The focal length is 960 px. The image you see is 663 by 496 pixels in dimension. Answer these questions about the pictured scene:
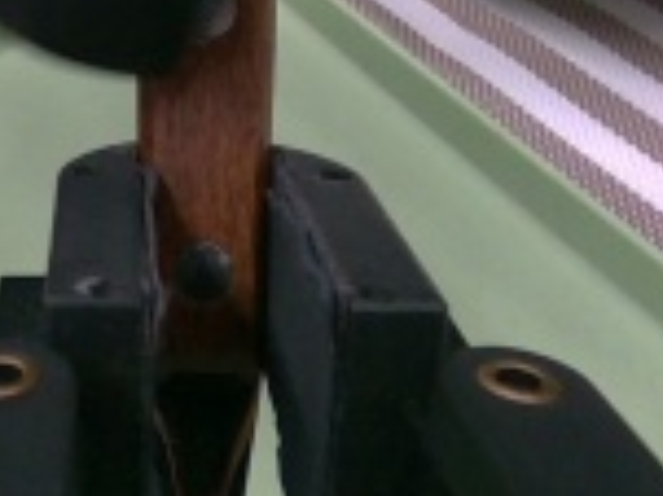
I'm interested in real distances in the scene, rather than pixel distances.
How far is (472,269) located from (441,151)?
0.123 ft

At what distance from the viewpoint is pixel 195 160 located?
0.086m

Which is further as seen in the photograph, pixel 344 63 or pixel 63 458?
pixel 344 63

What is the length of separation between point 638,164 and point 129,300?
0.693 feet

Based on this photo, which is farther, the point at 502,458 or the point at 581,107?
the point at 581,107

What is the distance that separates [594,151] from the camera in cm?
26.1

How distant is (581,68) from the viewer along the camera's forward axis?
11.00 inches

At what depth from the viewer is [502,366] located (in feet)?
0.242

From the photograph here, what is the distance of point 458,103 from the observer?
9.98 inches

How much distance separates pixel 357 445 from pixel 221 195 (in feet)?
0.083

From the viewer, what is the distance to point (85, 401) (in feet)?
0.230

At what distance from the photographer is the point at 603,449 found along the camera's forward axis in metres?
0.065

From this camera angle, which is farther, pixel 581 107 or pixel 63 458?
pixel 581 107

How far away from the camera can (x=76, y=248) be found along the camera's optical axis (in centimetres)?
7.4

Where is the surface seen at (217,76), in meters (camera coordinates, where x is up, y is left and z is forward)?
(0.015, 0.010, 0.084)

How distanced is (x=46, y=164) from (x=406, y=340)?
206 millimetres

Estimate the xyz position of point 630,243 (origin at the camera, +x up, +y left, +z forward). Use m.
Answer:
(0.002, -0.063, 0.228)

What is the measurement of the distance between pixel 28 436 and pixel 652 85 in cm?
24.5

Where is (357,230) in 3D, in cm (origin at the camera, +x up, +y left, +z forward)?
(0.2, -0.2, 8.3)

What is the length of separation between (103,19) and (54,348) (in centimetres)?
3.2

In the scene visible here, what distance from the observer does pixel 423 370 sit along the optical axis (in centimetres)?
7.4
